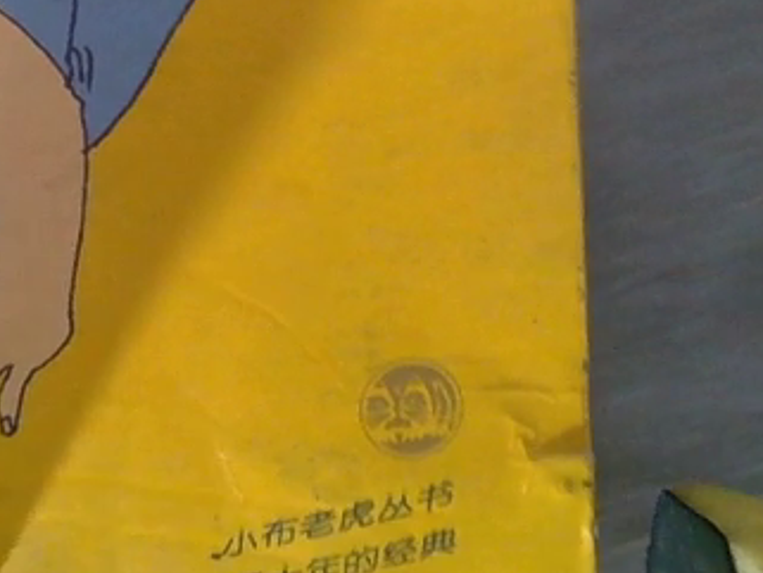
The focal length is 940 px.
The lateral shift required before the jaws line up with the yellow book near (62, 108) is 2 centimetres to the left.
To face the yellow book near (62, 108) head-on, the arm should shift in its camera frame up.
